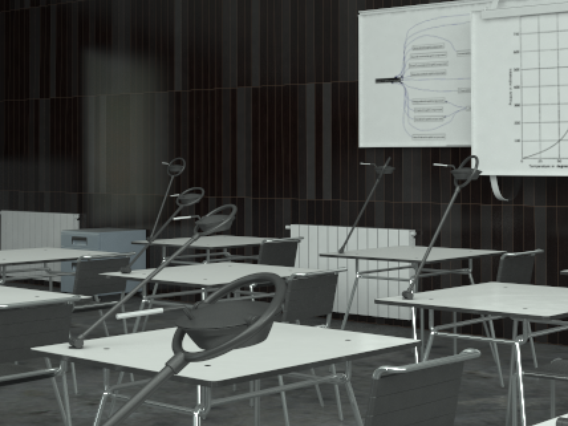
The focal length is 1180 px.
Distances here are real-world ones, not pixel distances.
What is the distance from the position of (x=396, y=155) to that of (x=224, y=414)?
3379mm

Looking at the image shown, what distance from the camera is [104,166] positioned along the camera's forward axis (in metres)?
10.3

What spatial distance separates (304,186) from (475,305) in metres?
4.67

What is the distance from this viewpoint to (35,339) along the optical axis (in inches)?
160

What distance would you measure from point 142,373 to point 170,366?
5.57ft

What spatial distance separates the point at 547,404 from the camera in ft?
19.4

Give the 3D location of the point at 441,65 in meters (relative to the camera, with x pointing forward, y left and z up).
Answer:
(8.14, -1.07, 1.01)

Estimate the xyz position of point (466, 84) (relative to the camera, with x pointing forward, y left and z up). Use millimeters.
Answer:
(8025, -1222, 871)

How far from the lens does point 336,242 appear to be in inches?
342

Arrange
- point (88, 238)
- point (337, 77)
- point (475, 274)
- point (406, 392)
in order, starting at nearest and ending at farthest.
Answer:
point (406, 392), point (475, 274), point (337, 77), point (88, 238)

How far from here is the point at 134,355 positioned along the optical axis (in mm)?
3165

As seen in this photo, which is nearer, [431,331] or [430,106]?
[431,331]

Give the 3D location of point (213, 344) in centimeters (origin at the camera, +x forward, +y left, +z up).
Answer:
(129, 8, -14)

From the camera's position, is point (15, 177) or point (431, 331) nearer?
point (431, 331)

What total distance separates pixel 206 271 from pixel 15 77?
6158mm

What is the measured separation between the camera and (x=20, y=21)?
11.0 metres

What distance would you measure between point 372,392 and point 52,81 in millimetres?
8421

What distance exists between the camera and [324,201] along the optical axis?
8839mm

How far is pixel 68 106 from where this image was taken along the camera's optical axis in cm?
1062

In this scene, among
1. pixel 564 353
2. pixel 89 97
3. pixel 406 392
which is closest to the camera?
pixel 406 392

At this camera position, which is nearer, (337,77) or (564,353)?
(564,353)

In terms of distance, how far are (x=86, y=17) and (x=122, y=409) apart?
9.52 metres

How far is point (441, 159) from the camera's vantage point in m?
8.21
